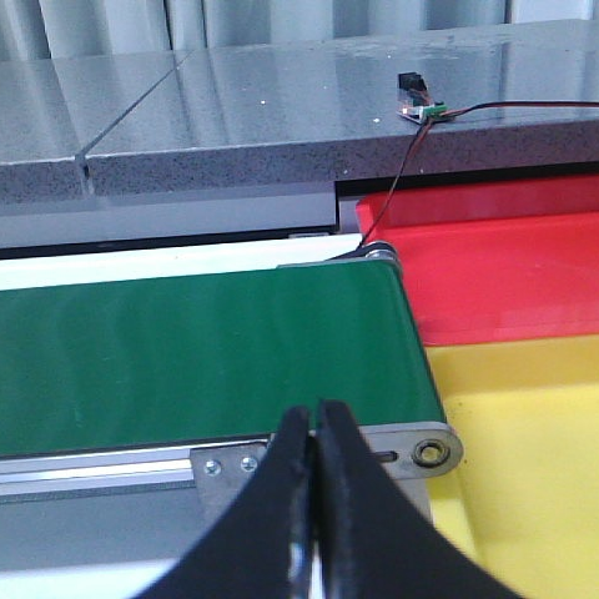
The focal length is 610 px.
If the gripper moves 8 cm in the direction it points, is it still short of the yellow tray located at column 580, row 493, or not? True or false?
True
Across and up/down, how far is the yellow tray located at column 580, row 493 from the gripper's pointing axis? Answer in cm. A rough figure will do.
Right 13 cm, down 13 cm
